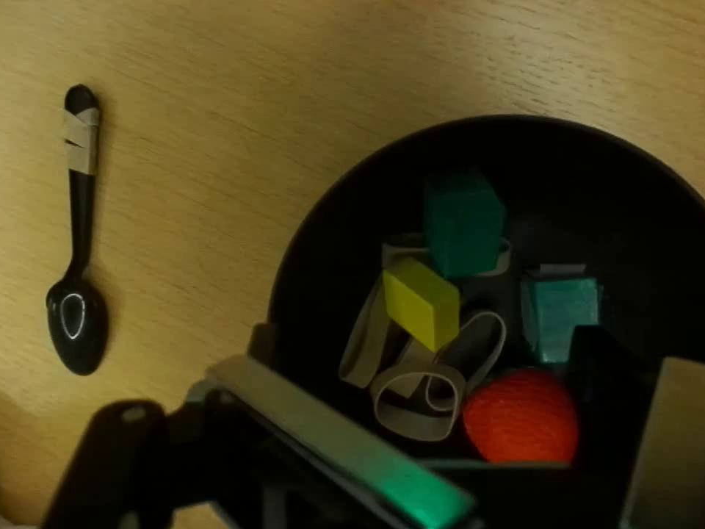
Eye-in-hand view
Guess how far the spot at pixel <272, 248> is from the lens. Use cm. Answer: 27.4 centimeters.
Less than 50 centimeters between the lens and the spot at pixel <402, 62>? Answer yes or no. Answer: Yes.
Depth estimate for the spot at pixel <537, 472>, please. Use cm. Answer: 9.5 centimeters.
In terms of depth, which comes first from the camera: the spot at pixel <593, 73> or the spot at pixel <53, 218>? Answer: The spot at pixel <593, 73>.
